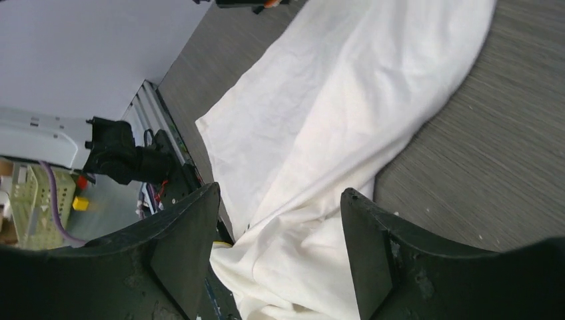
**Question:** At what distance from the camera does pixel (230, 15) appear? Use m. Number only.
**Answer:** 0.566

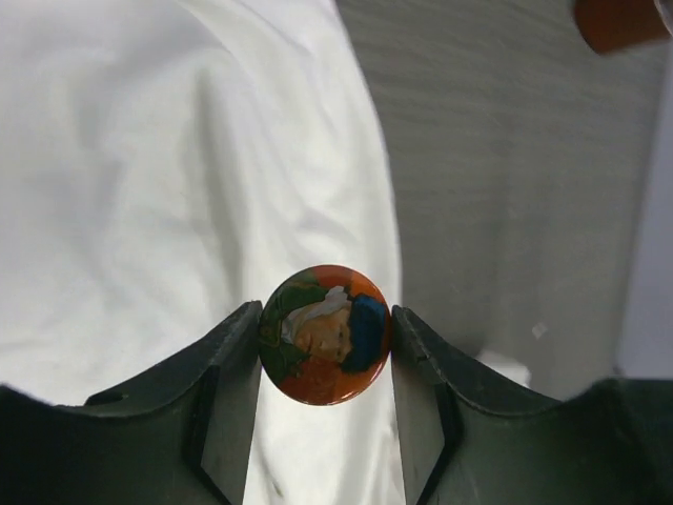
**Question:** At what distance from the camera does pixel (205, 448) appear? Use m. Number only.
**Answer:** 0.080

